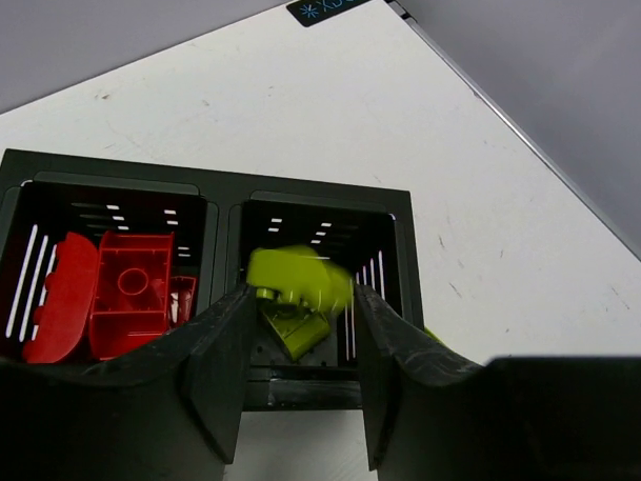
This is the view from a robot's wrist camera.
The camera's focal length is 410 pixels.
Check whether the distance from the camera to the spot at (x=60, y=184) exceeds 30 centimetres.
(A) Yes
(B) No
(B) No
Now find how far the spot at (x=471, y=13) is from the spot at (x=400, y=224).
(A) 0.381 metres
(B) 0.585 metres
(A) 0.381 metres
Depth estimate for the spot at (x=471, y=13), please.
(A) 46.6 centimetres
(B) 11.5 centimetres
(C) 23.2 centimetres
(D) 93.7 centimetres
(A) 46.6 centimetres
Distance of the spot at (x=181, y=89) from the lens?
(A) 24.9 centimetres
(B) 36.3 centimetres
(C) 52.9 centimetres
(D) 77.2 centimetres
(B) 36.3 centimetres
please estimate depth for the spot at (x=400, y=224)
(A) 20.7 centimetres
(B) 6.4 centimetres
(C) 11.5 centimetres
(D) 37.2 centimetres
(A) 20.7 centimetres
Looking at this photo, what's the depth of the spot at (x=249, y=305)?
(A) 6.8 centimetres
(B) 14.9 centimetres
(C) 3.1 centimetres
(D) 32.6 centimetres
(B) 14.9 centimetres
